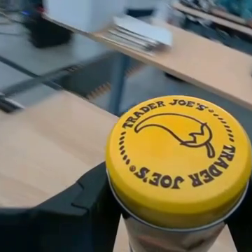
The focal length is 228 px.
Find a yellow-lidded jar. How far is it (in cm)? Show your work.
Location: (179, 162)
Endpoints: (107, 173), (250, 173)
Span in the image = 250 - 107 = 143 px
Real span ≈ 4.5 cm
Distance from the camera = focal length · real span / span in the image = 228 · 4.5 / 143 = 7.2 cm
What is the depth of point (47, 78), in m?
2.146
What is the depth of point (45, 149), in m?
0.282
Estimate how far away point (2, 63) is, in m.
2.169
